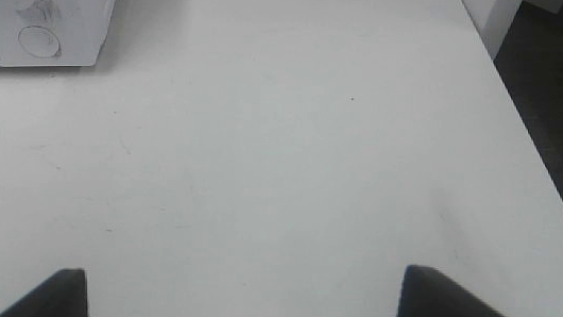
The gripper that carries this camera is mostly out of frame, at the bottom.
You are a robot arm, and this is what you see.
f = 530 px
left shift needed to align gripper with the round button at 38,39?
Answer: Yep
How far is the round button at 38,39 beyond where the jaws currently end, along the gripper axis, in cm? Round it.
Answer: I'd say 40 cm.
